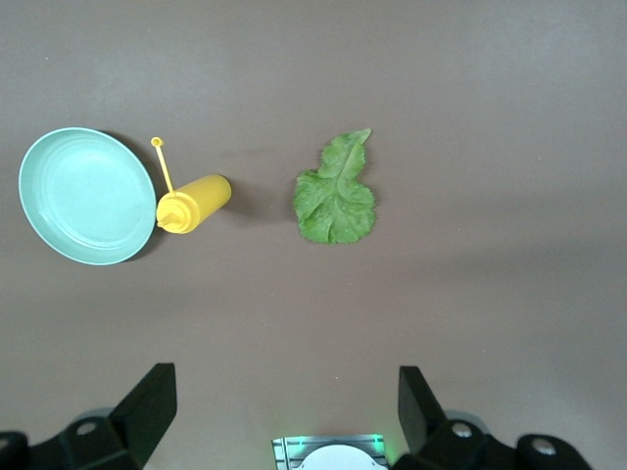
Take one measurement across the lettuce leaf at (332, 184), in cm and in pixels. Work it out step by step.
Real span ~ 14.4 cm
Endpoints: (330, 141), (337, 243)
Span in the image = sqrt((337 - 330)**2 + (243 - 141)**2) = 102 px
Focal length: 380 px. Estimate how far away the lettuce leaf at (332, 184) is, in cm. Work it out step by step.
Distance = focal length * real span / span in the image = 380 * 14.4 / 102 = 53.6 cm
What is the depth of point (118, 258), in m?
0.562
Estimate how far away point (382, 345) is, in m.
0.605
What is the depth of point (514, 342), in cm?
59.0
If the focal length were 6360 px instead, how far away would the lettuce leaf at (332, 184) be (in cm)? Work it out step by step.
Distance = focal length * real span / span in the image = 6360 * 14.4 / 102 = 897.9 cm
